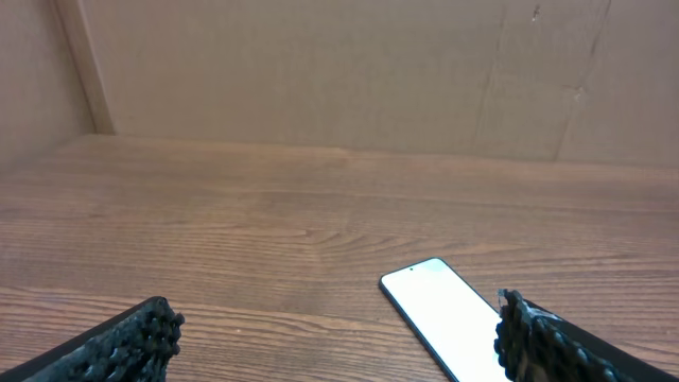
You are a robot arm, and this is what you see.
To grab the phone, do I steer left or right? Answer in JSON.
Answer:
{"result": "right"}
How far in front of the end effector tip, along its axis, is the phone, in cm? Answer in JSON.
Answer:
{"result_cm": 15.0}
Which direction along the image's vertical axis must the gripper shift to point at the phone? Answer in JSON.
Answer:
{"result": "down"}
